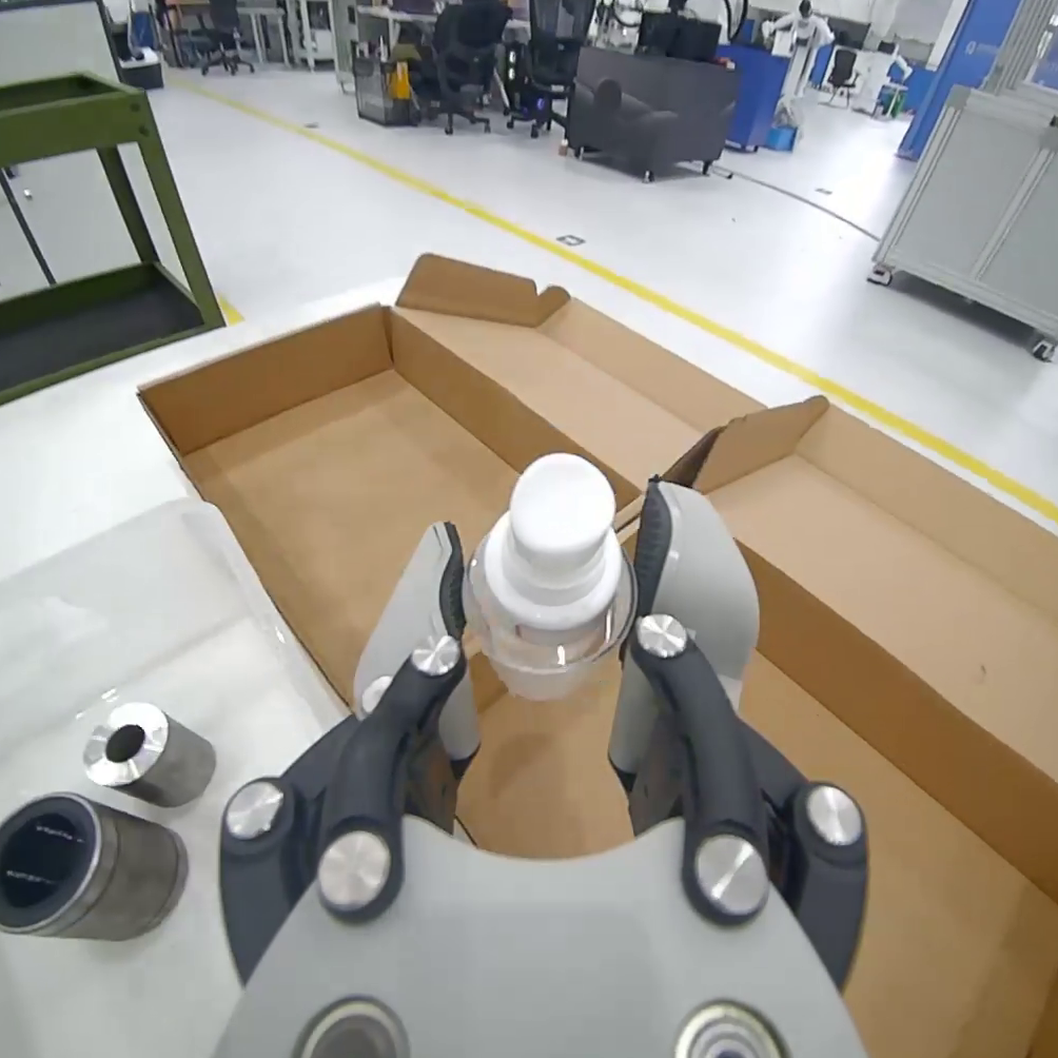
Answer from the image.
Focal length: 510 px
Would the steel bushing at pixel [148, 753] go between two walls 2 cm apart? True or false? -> False.
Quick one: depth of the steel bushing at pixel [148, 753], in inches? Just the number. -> 8.8
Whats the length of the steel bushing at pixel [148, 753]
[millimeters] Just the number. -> 60
